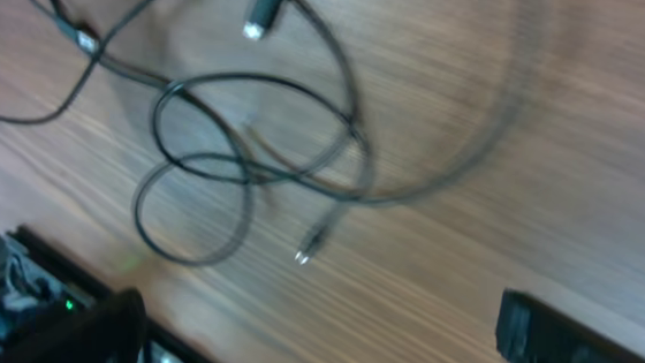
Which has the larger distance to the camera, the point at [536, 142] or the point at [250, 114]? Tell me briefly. That's the point at [250, 114].
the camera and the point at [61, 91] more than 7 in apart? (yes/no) Yes
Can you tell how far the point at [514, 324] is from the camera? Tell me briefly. Roughly 3.6 in from the viewpoint.
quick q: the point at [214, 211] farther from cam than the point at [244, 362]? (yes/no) No
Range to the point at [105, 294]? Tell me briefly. The point at [105, 294] sits about 16.4 in away.
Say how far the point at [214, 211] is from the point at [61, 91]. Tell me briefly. Estimated: 6.8 in.
